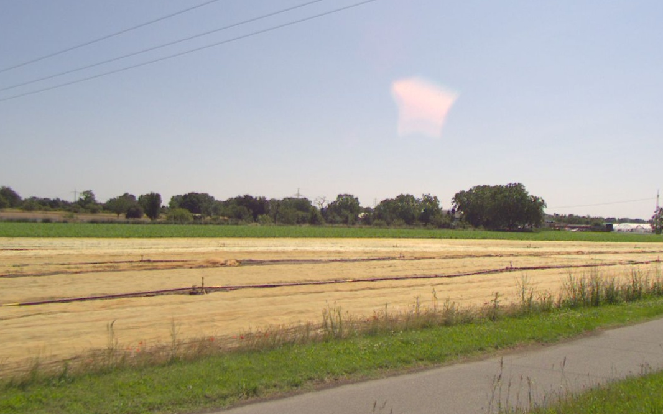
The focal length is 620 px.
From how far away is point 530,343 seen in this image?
10.7 metres

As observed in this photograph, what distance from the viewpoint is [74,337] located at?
10347 millimetres

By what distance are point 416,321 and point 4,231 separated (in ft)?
251

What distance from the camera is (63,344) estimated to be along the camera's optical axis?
31.4ft

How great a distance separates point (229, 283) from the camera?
21109mm

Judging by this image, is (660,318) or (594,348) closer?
(594,348)

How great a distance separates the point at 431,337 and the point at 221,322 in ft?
13.9

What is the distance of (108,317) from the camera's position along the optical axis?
1360 cm

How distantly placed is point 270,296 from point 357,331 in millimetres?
8838

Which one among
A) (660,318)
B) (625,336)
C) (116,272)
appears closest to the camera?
(625,336)

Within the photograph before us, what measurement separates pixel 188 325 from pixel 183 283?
9288 mm

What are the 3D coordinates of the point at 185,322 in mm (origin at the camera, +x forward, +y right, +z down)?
(12472, -2985, 2284)

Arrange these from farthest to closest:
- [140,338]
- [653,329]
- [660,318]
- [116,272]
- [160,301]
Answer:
[116,272] > [160,301] > [660,318] > [653,329] > [140,338]

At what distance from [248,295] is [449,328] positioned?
8.42 meters

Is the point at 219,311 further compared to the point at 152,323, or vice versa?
the point at 219,311

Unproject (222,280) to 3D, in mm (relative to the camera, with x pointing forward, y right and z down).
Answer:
(22381, -3966, 2605)

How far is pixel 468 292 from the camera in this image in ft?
63.5

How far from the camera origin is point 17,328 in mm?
11327

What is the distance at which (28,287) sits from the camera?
20.4 m

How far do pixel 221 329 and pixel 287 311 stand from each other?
120 inches

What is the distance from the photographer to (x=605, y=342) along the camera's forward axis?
1089 cm

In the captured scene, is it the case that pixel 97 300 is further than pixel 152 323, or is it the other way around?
pixel 97 300

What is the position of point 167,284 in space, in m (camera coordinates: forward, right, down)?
(20.93, -5.63, 2.56)
